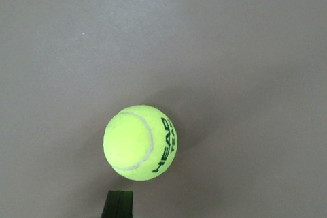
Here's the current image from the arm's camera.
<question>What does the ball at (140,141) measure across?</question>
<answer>About 0.065 metres</answer>
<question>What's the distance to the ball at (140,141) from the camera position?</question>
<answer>About 0.215 metres</answer>
